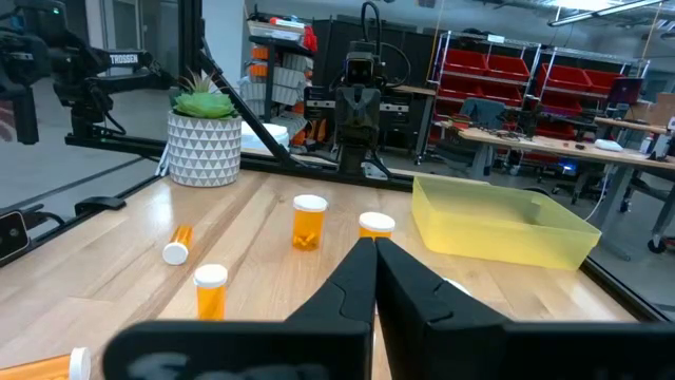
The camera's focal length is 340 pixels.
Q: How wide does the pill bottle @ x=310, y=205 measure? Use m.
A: Around 0.037 meters, I'd say.
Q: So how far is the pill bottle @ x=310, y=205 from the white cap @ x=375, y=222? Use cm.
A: Roughly 8.9 centimeters in a straight line.
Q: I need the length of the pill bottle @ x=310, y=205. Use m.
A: 0.073 meters end to end.
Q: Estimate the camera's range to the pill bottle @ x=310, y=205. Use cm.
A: About 45.3 centimeters.
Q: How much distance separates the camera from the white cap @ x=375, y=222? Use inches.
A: Its depth is about 17.0 inches.
